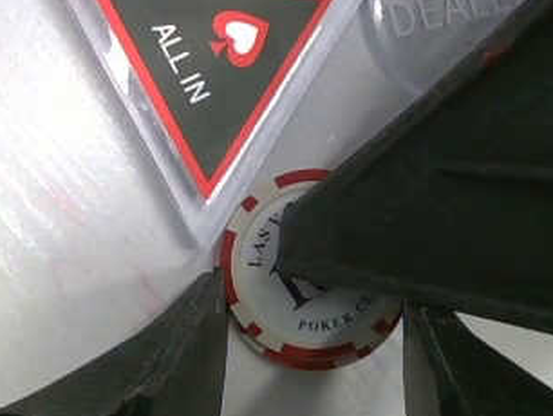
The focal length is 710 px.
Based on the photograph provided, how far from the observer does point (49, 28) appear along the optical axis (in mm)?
146

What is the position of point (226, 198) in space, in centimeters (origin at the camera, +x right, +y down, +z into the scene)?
(-1.0, -0.2, 15.2)

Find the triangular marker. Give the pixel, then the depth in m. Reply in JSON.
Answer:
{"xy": [206, 62], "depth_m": 0.145}

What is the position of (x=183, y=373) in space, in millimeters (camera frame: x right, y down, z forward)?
(-13, 23, 99)

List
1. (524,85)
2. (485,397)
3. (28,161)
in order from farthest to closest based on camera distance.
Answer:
(28,161)
(524,85)
(485,397)

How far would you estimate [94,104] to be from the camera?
0.148 metres

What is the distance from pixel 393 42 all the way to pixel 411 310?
68 millimetres

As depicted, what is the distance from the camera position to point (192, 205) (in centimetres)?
15.2

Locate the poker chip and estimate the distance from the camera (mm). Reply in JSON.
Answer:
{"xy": [297, 306], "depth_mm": 147}

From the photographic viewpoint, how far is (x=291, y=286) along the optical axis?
0.483 ft

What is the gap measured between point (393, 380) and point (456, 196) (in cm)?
6.4

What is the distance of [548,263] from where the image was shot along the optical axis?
0.109 m

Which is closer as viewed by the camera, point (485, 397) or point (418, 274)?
point (485, 397)

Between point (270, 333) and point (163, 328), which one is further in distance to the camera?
point (270, 333)

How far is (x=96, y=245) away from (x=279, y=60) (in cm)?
5.3

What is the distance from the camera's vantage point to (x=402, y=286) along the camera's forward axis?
0.402 ft

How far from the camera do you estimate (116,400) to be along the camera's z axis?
3.38 inches

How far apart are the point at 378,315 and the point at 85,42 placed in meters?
0.082

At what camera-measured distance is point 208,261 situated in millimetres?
154
